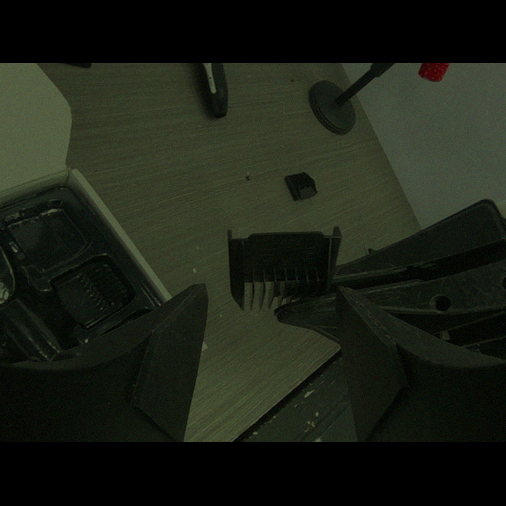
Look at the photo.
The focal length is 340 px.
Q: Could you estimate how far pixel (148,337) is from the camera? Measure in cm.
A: 9.0 cm
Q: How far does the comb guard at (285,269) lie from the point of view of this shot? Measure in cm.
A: 15.6 cm
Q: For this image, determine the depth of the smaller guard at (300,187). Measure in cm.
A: 54.0 cm
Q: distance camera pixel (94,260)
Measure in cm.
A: 31.1 cm
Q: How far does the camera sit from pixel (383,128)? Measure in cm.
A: 74.9 cm
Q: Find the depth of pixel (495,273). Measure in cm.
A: 15.9 cm
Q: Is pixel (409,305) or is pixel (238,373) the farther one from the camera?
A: pixel (238,373)
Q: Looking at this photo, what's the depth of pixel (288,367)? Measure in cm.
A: 44.3 cm
